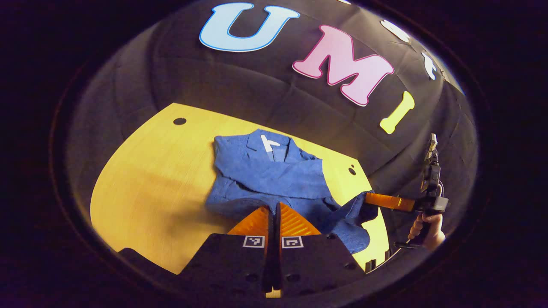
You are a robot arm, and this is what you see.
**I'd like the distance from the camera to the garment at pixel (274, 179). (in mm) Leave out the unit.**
394

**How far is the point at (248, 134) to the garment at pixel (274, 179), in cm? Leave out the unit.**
25.4

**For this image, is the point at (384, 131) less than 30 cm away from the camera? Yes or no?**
No

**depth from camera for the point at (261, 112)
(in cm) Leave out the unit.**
56.8

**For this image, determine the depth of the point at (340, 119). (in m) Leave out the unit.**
0.548

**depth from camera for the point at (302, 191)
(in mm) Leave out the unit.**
392

